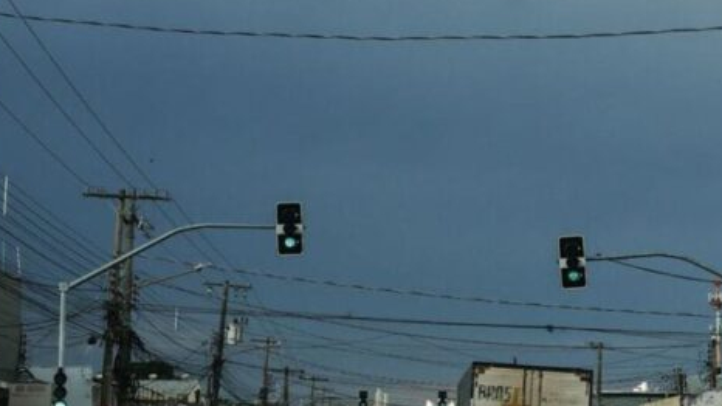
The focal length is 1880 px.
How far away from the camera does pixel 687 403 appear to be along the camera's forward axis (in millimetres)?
69650

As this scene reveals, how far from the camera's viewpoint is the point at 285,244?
37.0 m

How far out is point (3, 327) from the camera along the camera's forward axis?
69.0 m

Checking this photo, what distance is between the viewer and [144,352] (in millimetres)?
63982

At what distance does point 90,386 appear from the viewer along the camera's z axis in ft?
258

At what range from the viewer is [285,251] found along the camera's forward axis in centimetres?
3692

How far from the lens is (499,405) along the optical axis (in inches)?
1798

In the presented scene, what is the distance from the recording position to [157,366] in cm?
6840
